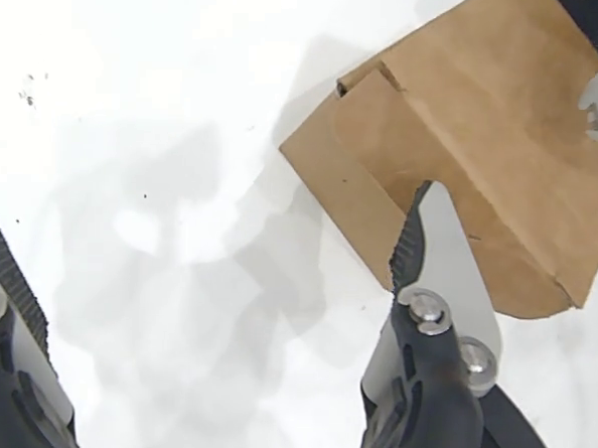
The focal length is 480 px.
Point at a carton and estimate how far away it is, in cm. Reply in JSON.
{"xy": [470, 157], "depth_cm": 12.5}
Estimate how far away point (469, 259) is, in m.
0.097
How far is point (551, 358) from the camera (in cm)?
21.6
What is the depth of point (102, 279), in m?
0.199
